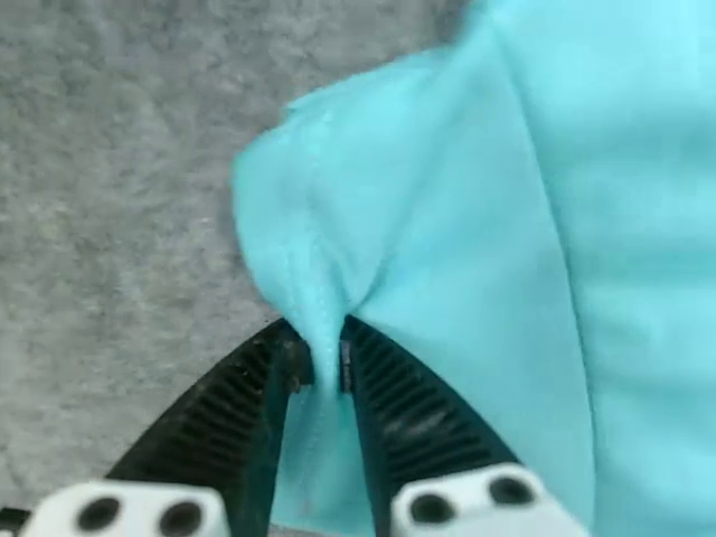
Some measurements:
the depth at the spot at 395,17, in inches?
around 3.7in
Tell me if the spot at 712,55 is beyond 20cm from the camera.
no
